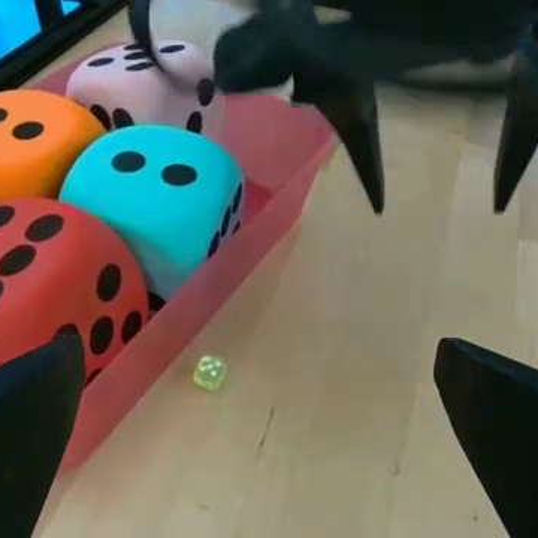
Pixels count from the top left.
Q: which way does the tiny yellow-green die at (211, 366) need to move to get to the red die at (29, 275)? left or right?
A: left
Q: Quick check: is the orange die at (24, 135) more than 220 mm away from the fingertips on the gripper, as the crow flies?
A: nope
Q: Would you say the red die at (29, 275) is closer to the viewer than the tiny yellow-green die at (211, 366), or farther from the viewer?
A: closer
